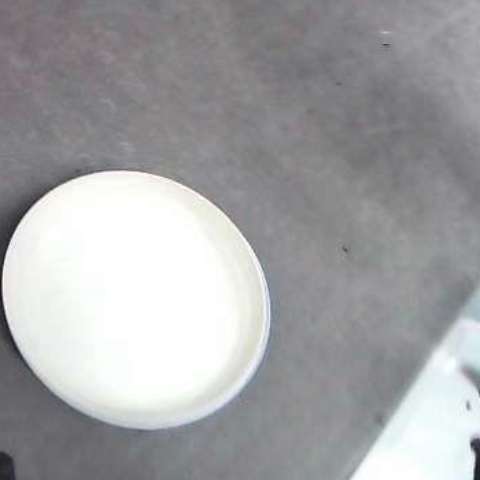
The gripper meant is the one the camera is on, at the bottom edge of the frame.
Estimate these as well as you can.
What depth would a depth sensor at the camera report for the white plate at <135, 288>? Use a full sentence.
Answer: Along the camera's viewing axis, the white plate at <135, 288> is 0.494 m out.
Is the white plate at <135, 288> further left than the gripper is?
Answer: Yes
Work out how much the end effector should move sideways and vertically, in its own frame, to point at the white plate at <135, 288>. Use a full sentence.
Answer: In the tool frame, pointing the fingers straight at the white plate at <135, 288> calls for a shift of 0.090 m left and 0.080 m down.
